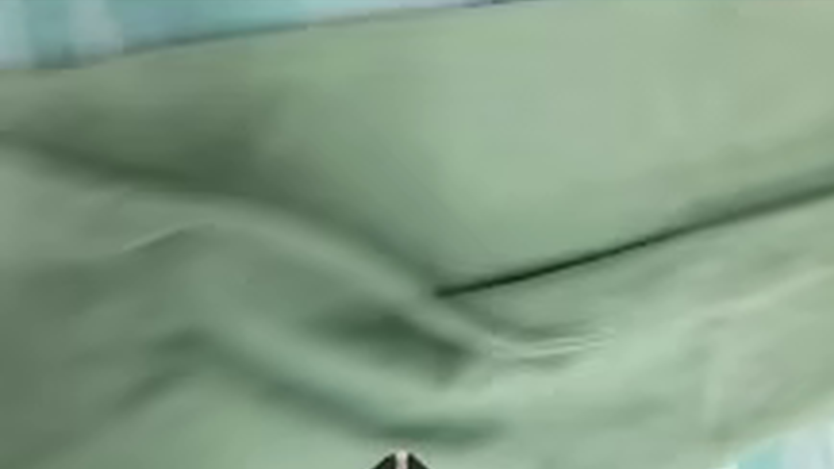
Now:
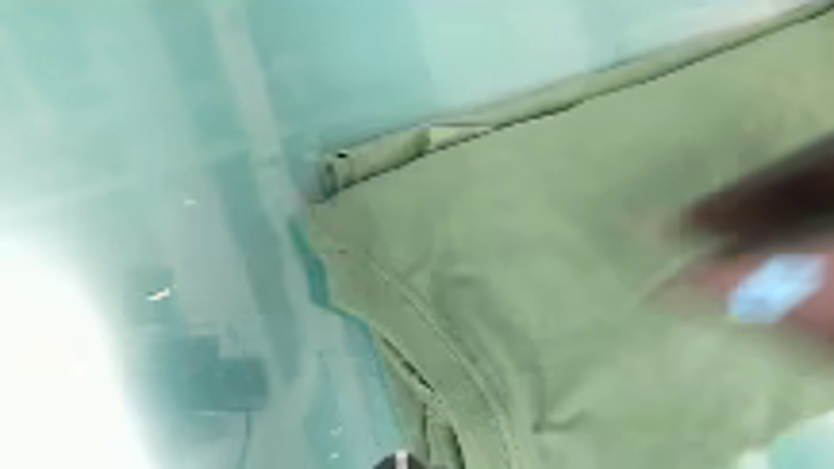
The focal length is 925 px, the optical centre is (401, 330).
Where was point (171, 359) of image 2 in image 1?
out of view
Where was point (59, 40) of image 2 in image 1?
out of view
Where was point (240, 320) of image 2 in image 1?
out of view
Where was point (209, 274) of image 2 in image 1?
out of view
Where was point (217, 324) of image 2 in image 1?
out of view
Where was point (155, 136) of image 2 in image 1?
out of view
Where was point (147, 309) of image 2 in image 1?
out of view
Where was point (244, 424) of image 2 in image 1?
out of view
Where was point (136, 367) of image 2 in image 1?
out of view
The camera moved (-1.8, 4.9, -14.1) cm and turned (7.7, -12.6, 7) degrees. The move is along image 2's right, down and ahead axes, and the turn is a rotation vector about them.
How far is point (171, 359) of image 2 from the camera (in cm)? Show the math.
Match in image 1: out of view, so can't triangulate
Estimated depth ≈ 40.8 cm
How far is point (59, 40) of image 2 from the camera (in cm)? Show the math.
Match in image 1: out of view, so can't triangulate
Estimated depth ≈ 38.9 cm
